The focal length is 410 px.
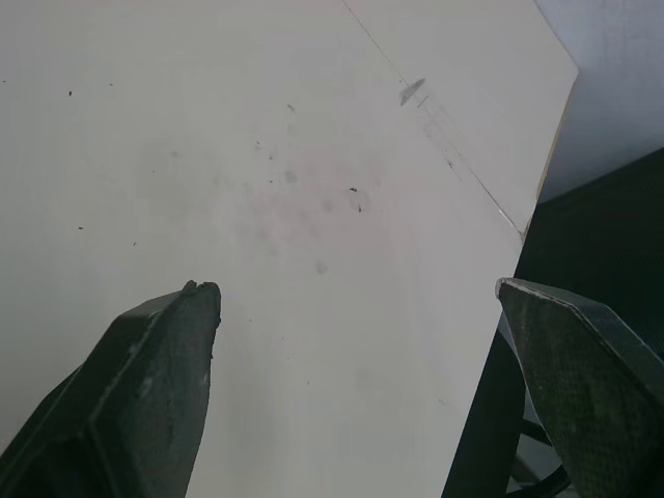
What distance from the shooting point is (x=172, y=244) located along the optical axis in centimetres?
16.1

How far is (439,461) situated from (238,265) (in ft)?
0.466

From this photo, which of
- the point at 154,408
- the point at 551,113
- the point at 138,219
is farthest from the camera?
the point at 551,113

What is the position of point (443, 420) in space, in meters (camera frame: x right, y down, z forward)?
(0.059, 0.091, 0.217)

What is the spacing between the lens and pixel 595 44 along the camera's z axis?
541 millimetres

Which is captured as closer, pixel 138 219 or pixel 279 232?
pixel 138 219

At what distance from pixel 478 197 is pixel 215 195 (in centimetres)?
21.3

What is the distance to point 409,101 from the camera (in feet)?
0.973

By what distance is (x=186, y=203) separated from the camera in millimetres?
170

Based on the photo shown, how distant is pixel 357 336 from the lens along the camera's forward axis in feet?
0.660

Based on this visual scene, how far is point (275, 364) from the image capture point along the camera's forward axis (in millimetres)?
168

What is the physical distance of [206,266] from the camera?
0.167 metres

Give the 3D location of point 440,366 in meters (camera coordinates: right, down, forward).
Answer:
(0.060, 0.066, 0.229)

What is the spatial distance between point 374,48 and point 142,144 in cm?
19.4

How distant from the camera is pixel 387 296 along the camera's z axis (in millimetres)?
223

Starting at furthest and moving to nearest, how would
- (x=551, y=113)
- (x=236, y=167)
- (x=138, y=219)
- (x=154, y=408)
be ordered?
(x=551, y=113), (x=236, y=167), (x=138, y=219), (x=154, y=408)

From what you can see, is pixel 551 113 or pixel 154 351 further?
pixel 551 113

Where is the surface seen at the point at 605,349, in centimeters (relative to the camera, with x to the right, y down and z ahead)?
(4.3, 1.6, 6.4)

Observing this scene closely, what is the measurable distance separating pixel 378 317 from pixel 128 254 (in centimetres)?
12.3

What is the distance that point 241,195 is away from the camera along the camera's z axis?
188 mm

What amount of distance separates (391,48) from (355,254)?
0.592 feet

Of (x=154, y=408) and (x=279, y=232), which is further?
(x=279, y=232)

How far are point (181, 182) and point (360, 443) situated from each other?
139 mm
